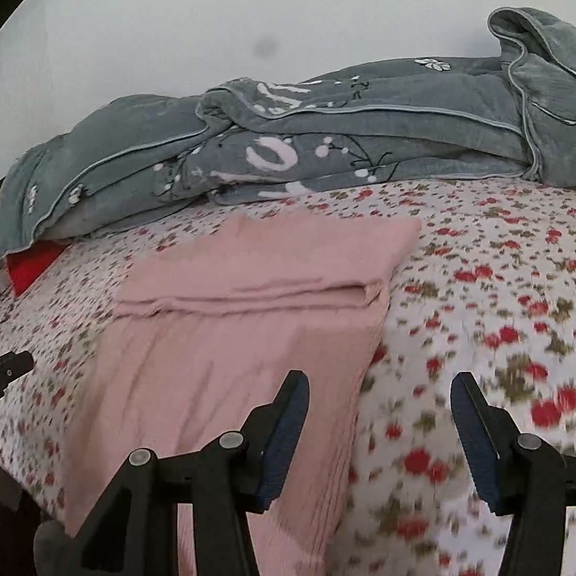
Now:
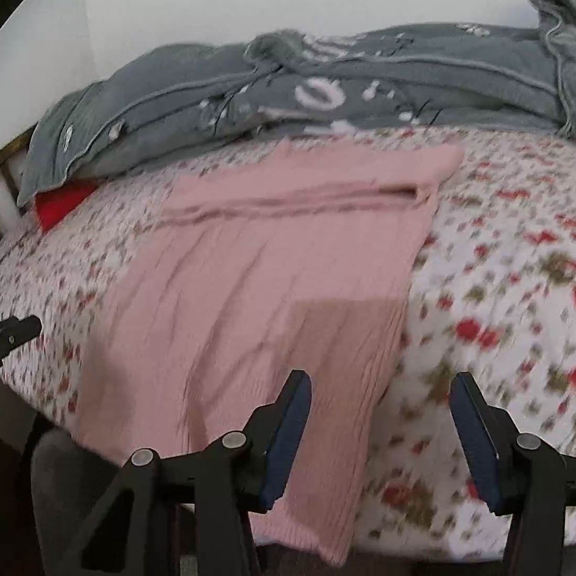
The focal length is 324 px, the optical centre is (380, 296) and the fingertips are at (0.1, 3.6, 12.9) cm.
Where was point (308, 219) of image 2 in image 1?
[258, 323]
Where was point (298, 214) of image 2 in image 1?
[248, 315]
